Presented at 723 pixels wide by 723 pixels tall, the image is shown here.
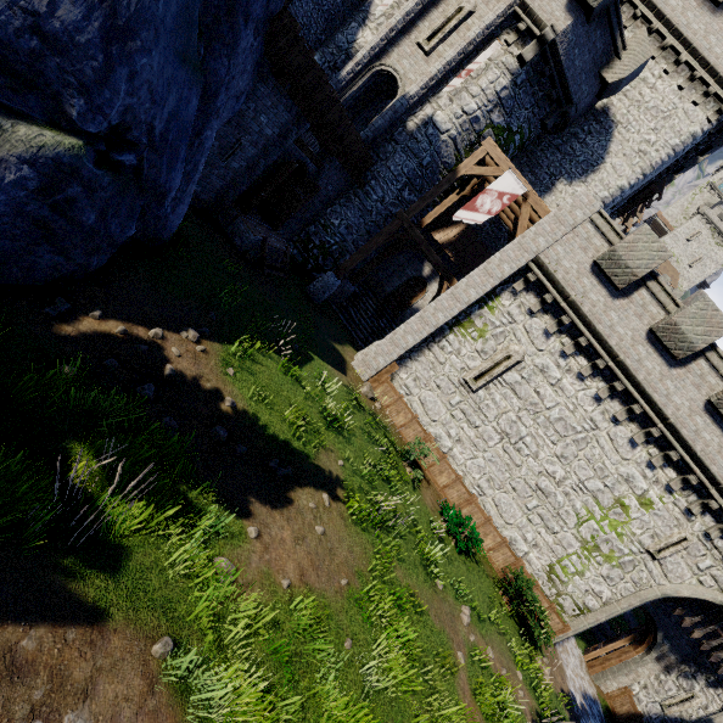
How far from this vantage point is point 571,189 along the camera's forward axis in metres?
19.5

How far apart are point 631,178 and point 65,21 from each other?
74.2 feet

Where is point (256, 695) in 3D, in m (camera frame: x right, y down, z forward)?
(-1.24, 3.91, 4.68)

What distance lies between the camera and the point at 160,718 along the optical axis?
12.8 feet

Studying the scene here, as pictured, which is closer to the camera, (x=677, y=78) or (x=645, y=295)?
(x=645, y=295)

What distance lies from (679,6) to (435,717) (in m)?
28.1

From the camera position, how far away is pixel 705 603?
53.8 feet

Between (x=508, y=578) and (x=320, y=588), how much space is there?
10426 mm

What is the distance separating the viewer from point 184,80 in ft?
22.0

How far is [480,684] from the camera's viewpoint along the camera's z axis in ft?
32.1

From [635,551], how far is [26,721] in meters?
17.9

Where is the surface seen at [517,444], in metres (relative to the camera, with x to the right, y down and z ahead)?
(6.18, 3.27, 15.55)

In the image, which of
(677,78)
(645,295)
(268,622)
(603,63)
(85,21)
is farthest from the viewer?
(677,78)

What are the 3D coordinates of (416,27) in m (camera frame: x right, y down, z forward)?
(2.46, -14.90, 16.92)

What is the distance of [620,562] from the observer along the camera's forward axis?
15.0 metres

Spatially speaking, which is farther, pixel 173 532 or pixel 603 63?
pixel 603 63

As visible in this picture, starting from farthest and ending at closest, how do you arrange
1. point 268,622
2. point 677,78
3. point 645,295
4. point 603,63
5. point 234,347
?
point 677,78, point 603,63, point 645,295, point 234,347, point 268,622

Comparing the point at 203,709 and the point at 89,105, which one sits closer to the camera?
the point at 203,709

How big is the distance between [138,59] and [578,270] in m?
14.0

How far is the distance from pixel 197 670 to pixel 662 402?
1556cm

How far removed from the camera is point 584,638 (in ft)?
68.3

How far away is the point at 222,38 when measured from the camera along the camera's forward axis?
7670mm

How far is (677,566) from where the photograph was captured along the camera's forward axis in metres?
14.5
